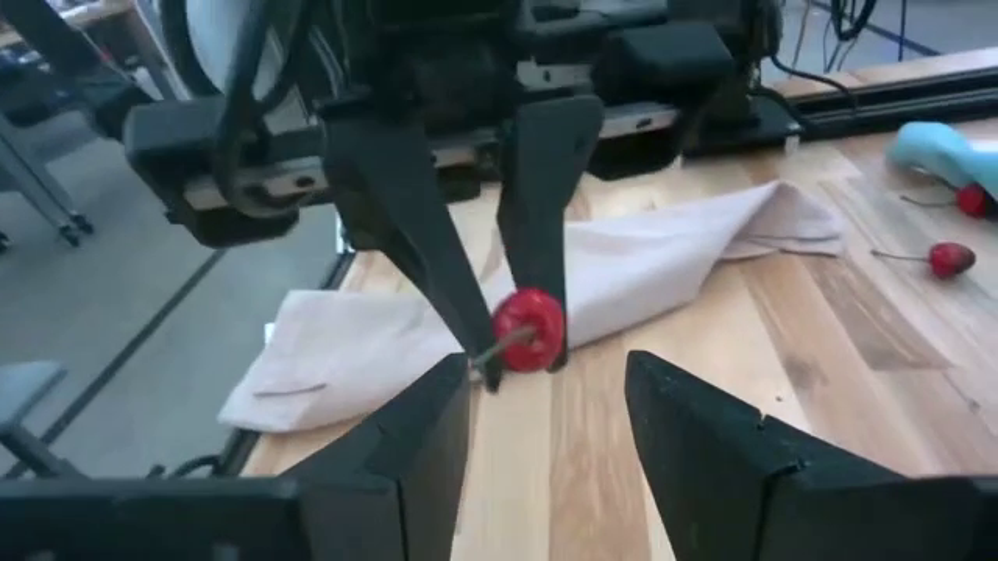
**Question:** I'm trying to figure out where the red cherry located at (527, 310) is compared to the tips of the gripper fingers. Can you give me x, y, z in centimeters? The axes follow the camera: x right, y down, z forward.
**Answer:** (-0.4, -1.2, 1.9)

